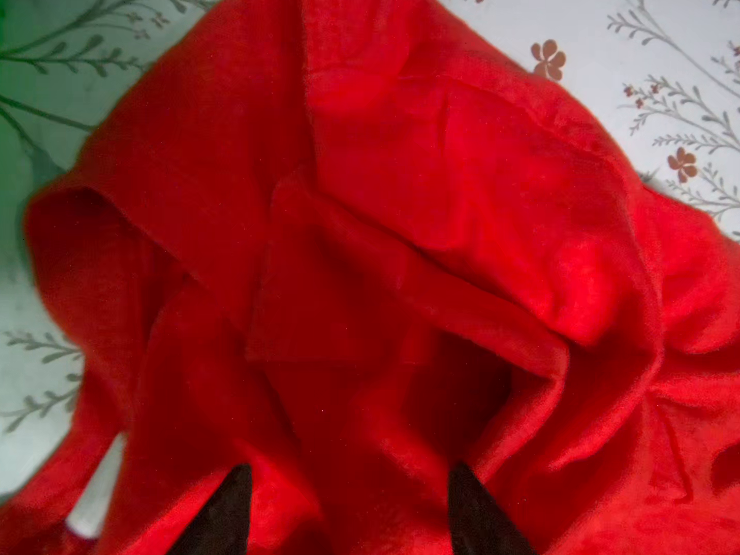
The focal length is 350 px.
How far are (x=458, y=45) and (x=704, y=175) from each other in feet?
0.44

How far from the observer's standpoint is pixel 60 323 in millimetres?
95

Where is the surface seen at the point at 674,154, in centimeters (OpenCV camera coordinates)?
(13.1, -5.0, 16.1)

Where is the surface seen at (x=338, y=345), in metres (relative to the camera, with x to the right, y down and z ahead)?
(-0.010, 0.020, 0.109)

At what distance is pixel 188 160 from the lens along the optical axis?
0.330 feet

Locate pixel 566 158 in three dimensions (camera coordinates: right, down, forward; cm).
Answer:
(6.1, -3.5, 11.4)

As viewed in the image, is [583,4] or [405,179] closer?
[405,179]

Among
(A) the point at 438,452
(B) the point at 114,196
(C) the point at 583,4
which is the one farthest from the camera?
(C) the point at 583,4

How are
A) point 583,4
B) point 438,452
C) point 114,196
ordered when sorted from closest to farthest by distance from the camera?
1. point 114,196
2. point 438,452
3. point 583,4

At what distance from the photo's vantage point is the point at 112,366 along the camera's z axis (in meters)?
0.10

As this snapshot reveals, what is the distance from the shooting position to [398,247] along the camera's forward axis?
0.11 m

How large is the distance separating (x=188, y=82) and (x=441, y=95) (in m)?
0.08

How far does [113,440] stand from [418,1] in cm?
15.7

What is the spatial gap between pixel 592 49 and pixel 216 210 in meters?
0.16

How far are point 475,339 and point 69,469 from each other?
129 millimetres

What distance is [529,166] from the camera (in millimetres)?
114

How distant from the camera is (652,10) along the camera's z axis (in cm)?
16.1

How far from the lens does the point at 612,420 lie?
10.6cm

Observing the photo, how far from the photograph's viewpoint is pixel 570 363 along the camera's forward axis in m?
0.12

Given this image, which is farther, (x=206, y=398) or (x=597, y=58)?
(x=597, y=58)

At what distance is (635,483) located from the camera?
0.11 metres

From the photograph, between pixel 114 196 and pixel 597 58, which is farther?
pixel 597 58
